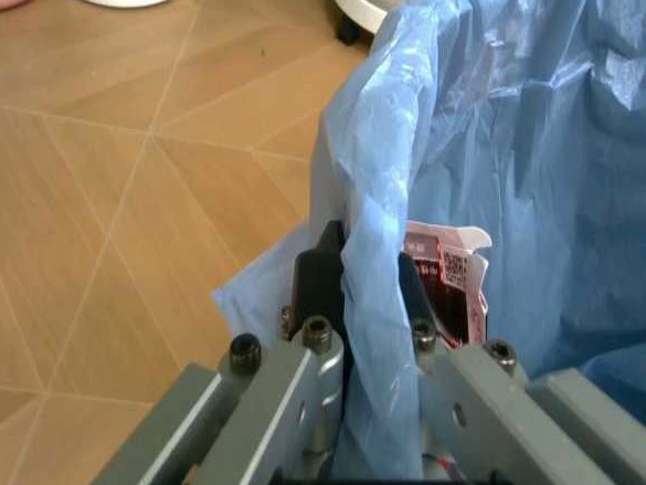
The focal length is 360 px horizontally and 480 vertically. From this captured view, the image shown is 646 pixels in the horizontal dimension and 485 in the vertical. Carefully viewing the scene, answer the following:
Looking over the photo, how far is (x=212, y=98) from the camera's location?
0.78m

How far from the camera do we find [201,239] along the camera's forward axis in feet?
1.98

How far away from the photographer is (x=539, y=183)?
175 millimetres

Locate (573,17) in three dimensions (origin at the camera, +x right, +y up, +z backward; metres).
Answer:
(0.099, 0.067, -0.141)

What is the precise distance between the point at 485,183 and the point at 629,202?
6.3cm

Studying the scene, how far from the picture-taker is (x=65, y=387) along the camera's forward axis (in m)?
0.46

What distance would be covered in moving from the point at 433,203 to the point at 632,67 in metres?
0.09

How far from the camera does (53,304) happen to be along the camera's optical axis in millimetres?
509

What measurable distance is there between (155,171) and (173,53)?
11.64 inches

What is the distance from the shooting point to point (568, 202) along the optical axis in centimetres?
17.6

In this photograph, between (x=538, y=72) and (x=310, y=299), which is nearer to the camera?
(x=310, y=299)

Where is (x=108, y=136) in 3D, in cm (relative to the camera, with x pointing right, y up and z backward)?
(-41.0, 15.2, -67.8)

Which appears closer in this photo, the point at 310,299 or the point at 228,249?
the point at 310,299

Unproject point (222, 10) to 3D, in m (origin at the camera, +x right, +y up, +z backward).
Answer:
(-0.269, 0.468, -0.959)

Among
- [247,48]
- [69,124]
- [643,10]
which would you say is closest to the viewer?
[643,10]

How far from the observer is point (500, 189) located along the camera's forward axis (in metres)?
0.18

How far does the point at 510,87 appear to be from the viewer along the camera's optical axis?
0.523 feet

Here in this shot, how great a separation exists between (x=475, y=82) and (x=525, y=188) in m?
0.05

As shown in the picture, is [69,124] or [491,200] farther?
[69,124]

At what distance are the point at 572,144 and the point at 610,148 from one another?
0.01 metres

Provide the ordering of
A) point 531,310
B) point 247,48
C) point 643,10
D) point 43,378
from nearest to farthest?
point 643,10 < point 531,310 < point 43,378 < point 247,48

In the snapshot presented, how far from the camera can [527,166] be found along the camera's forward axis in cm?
17.3

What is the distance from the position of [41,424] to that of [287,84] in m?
0.66
